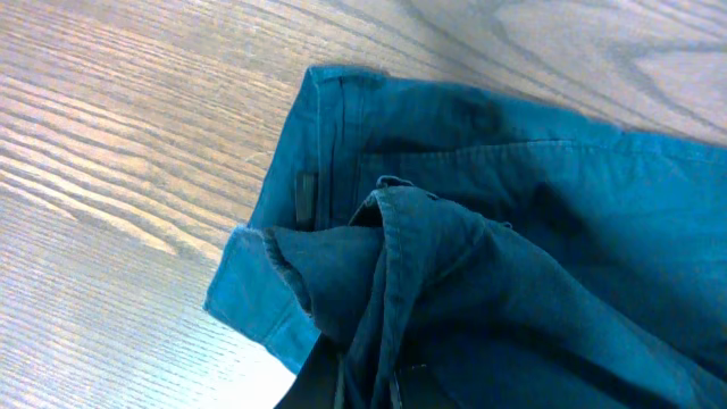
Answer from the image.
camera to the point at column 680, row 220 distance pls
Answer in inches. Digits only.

10.2

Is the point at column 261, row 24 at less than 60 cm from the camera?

Yes

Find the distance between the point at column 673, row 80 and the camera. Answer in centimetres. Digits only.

27.9

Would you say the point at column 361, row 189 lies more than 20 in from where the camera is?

No

